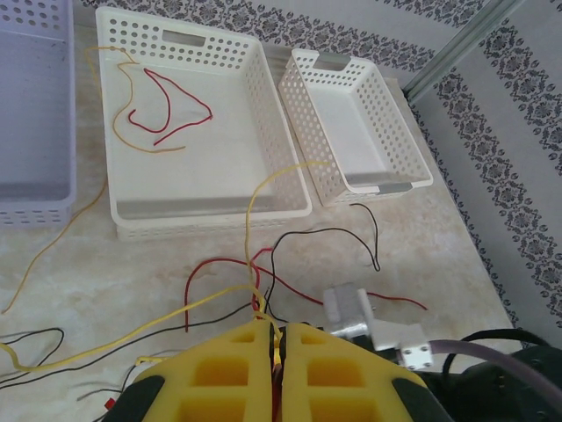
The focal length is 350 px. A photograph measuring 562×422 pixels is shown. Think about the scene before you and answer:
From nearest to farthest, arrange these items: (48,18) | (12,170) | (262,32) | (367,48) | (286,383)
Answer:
(286,383)
(12,170)
(48,18)
(262,32)
(367,48)

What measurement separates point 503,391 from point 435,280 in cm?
47.8

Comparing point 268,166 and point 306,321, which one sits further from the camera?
point 268,166

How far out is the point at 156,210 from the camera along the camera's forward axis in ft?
1.540

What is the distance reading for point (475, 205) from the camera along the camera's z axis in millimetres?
797

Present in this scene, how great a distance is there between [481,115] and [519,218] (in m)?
0.243

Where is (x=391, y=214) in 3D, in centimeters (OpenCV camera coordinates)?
(22.2, 0.2, 66.1)

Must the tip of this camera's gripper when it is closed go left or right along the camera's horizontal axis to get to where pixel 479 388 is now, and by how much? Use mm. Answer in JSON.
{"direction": "right", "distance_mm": 123}

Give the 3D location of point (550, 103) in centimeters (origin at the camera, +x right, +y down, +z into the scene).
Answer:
(53.1, -21.3, 66.0)

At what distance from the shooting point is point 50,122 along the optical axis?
0.458m

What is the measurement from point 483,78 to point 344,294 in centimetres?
77.3

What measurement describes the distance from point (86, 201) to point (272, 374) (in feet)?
1.454

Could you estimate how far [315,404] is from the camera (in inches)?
2.28

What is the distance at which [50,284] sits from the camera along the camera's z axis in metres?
0.383

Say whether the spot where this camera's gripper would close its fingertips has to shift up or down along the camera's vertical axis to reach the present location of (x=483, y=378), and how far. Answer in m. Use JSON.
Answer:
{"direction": "down", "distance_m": 0.065}

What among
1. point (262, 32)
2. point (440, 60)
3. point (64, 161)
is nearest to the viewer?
point (64, 161)

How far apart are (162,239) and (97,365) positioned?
16.2 cm

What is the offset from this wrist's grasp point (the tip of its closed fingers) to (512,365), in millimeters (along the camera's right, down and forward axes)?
(131, 49, 95)

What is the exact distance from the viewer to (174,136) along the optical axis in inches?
20.86

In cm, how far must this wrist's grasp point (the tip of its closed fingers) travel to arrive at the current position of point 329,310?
12.9

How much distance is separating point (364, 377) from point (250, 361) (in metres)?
0.023

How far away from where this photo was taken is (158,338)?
15.95 inches

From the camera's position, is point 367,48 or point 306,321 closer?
point 306,321

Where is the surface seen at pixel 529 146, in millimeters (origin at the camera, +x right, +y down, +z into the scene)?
(516, -137, 694)

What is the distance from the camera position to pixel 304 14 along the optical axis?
0.641 metres

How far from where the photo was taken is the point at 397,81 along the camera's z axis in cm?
88.5

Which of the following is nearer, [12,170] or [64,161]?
[12,170]
